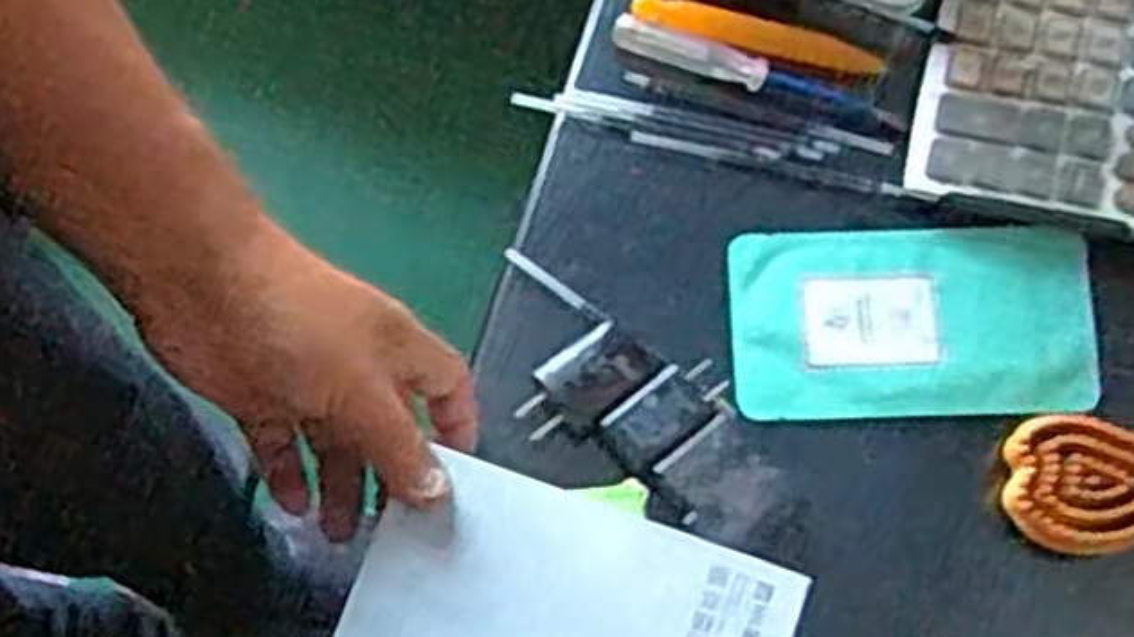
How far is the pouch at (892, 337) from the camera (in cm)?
60.8
